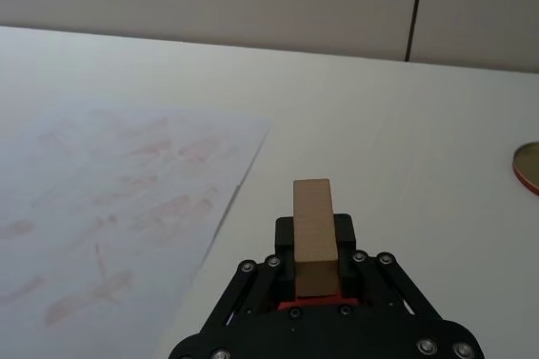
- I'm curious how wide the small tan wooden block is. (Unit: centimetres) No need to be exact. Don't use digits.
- Two centimetres.
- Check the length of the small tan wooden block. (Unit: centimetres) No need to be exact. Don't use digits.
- Five centimetres.
